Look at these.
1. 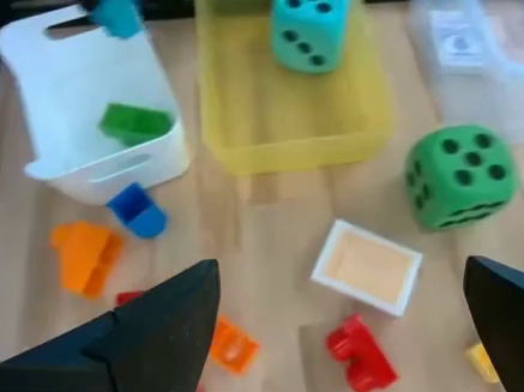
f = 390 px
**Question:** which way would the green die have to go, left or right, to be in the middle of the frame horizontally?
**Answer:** Left

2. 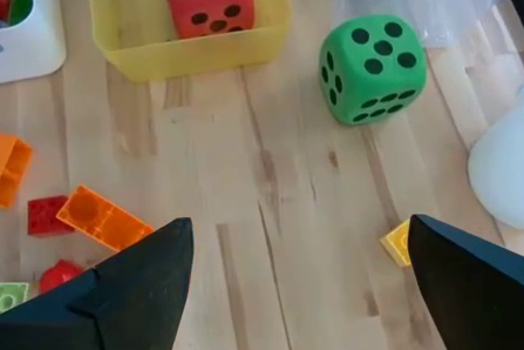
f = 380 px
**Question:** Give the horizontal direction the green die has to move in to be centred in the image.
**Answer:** Left

